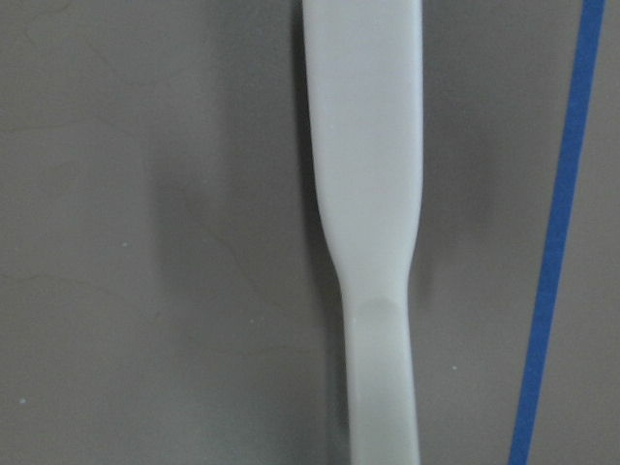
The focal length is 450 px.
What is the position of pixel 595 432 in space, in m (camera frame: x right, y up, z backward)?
(0.149, -0.106, -0.234)

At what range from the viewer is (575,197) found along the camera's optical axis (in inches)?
8.33

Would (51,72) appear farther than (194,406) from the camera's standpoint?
No

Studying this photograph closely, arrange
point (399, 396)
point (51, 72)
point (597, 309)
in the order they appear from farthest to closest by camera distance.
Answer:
point (597, 309) > point (51, 72) > point (399, 396)

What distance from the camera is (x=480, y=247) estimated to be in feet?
0.707

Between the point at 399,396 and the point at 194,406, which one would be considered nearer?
the point at 399,396

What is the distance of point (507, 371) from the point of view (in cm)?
22.7

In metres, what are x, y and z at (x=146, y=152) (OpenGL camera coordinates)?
(-0.075, 0.036, -0.205)

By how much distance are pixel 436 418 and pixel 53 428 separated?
0.646 feet

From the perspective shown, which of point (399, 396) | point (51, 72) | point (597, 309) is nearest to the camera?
point (399, 396)

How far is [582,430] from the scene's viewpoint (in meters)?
0.234

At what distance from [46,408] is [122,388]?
0.135 ft

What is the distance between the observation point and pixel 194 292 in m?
0.217

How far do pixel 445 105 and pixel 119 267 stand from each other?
170mm

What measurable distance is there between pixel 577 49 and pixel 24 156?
0.835 ft

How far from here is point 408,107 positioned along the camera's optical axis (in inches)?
6.12

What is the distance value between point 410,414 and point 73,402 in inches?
6.67

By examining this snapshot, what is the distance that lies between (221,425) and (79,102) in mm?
171

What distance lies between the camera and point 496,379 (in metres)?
0.228

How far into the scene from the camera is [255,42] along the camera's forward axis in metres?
0.196

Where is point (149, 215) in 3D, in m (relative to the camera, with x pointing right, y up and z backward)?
(-0.076, 0.007, -0.210)

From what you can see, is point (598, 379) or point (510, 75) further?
point (598, 379)

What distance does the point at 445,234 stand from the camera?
0.214m
